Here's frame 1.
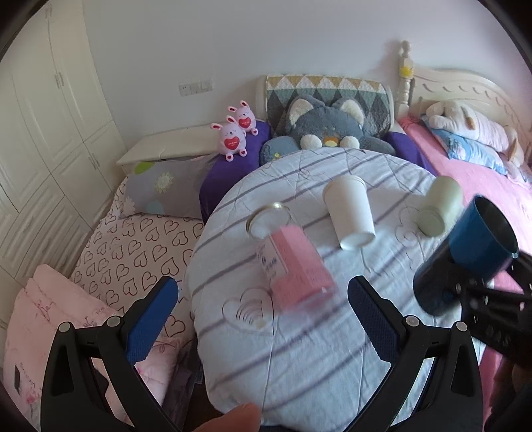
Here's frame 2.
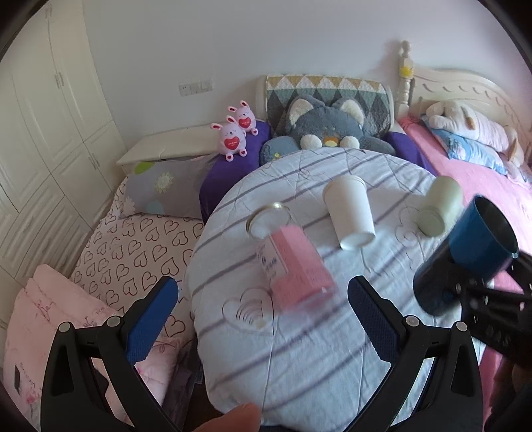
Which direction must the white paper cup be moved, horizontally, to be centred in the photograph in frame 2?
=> left
